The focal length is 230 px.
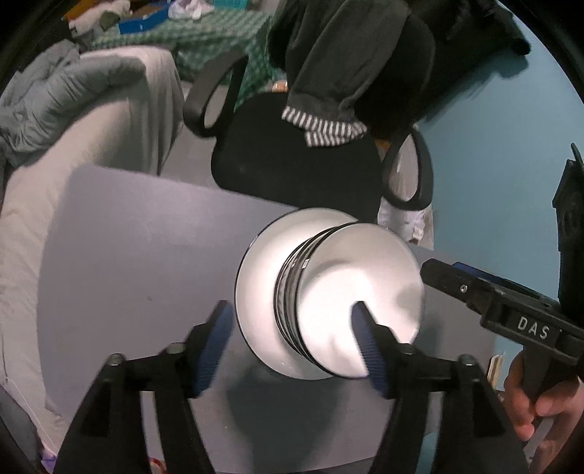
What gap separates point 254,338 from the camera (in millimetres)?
182

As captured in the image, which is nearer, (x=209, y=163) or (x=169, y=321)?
(x=169, y=321)

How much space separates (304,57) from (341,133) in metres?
0.252

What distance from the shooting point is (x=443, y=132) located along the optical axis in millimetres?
686

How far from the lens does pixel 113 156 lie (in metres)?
0.499

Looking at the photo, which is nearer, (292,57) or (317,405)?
(317,405)

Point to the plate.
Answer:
(256, 276)

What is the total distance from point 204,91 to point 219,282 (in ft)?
1.187

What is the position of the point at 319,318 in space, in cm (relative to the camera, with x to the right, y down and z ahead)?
(2.2, 5.9, 17.2)

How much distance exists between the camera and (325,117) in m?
0.569

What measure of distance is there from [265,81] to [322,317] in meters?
1.334

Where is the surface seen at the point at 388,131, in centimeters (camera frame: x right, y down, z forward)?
(33.0, -39.1, 63.8)

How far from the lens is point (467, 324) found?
13.25 inches

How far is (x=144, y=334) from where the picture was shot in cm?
19.2

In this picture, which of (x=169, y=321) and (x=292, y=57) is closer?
(x=169, y=321)

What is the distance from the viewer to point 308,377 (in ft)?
0.620

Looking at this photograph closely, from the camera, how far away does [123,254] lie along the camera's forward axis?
200 mm

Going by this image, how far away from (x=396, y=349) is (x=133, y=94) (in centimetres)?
87.5
